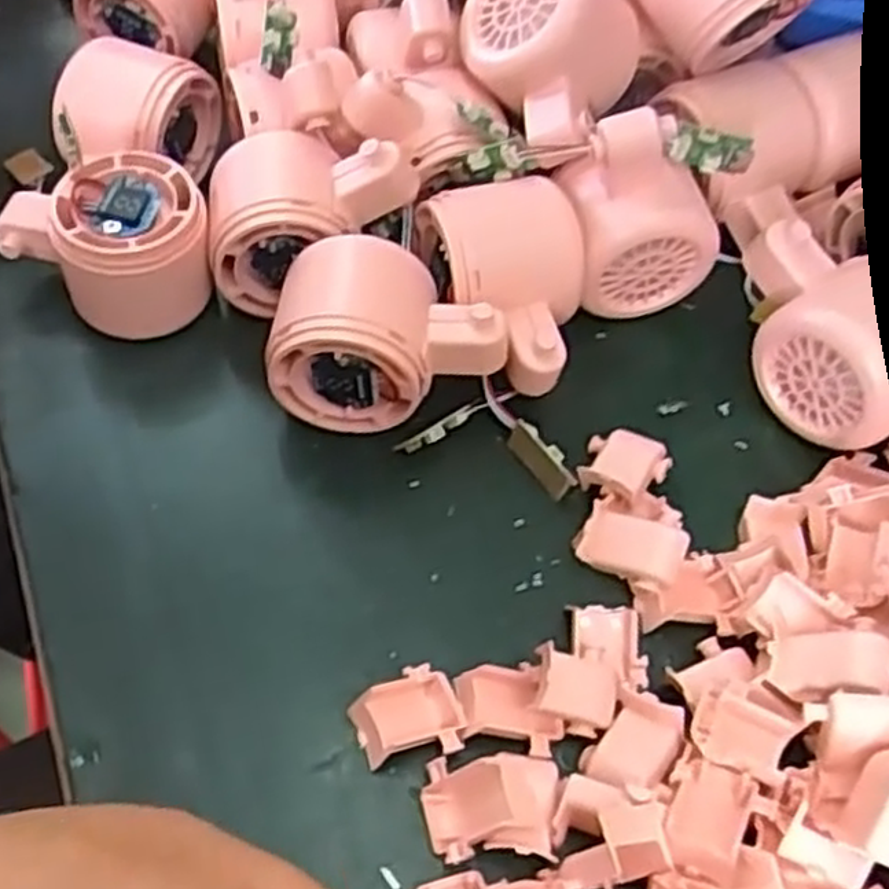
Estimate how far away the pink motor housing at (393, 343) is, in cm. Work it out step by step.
Endpoints: (268, 334), (507, 334)
True size ≈ 8.8 cm
Apparent size = 507 - 268 = 239 px
Focal length ≈ 1010 px
Depth = focal length × true size / apparent size = 1010 × 8.8 / 239 = 37.2 cm
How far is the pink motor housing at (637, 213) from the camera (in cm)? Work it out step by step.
Endpoints: (617, 114), (659, 311)
True size ≈ 7.7 cm
Apparent size = √((659 - 617)² + (311 - 114)²) = 201 px
Depth = focal length × true size / apparent size = 1010 × 7.7 / 201 = 38.7 cm
